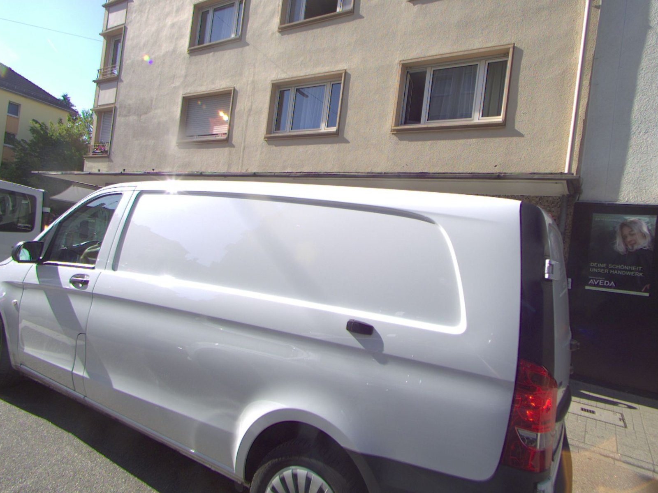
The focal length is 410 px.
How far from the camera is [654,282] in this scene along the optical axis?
5784mm

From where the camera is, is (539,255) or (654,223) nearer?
(539,255)

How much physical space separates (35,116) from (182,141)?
3859cm

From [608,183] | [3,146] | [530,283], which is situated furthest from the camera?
[3,146]

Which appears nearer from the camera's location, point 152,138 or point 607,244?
point 607,244

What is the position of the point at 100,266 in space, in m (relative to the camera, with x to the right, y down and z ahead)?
(-1.59, 0.14, 2.93)

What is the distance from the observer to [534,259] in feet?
4.79

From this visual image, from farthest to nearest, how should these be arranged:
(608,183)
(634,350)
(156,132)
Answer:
(156,132) → (608,183) → (634,350)

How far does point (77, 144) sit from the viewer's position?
3869cm

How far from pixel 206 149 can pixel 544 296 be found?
11.8m

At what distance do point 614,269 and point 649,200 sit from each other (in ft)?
3.72

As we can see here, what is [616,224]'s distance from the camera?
6.16 metres

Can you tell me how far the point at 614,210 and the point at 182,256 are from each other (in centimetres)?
654

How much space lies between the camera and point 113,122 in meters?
15.0

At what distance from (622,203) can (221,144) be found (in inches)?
381

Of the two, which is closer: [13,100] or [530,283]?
[530,283]

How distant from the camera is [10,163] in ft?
120

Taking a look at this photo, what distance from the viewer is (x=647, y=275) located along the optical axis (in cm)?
586

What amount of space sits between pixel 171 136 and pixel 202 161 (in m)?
1.85

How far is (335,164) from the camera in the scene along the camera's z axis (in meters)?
9.38

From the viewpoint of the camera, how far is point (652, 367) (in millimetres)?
5704

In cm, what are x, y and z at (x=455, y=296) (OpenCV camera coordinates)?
(51, 19, 161)

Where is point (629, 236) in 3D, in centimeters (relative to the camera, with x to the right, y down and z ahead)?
(469, -15, 605)
